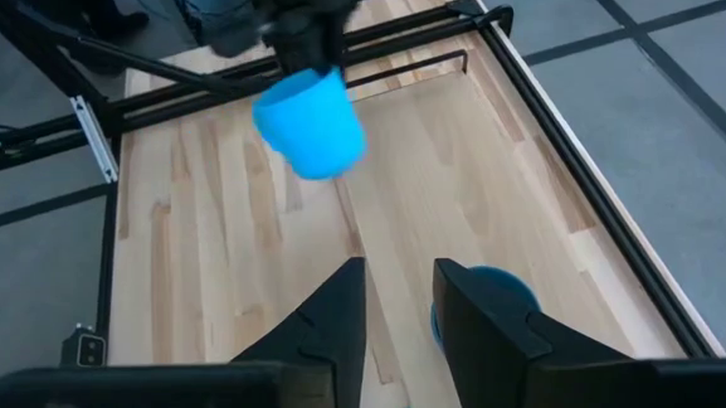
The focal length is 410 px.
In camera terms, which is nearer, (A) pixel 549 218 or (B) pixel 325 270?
(A) pixel 549 218

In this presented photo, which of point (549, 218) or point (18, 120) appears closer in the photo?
point (549, 218)

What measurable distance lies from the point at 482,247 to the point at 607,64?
1.824m

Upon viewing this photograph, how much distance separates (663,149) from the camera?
5.103ft

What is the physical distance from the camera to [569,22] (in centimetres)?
198.6

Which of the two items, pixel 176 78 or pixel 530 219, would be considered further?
pixel 176 78

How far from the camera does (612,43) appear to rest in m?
1.872

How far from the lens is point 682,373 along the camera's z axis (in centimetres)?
3.6

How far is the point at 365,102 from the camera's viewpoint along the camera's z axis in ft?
1.817

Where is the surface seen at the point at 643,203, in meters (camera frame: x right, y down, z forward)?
(1.021, -0.003, 1.458)

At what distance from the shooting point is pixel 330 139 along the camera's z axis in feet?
1.302

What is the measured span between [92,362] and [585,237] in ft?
2.257

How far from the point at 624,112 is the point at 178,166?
5.651 ft

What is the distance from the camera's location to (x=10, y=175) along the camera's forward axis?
6.725 feet

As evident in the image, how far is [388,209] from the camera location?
46.6 centimetres

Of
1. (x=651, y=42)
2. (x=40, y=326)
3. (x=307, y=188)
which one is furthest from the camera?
(x=651, y=42)

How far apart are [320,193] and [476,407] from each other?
59.9cm

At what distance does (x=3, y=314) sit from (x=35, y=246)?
0.299 meters

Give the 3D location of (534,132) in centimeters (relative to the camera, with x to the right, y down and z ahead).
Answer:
(27.8, -11.6, 65.9)

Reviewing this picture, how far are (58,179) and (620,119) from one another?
2566 mm

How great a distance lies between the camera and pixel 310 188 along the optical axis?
2.218 ft

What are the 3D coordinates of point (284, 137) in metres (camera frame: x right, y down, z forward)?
(-0.074, -0.063, 0.391)

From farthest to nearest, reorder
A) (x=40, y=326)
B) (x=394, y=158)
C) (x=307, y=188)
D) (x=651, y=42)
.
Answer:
1. (x=651, y=42)
2. (x=40, y=326)
3. (x=307, y=188)
4. (x=394, y=158)
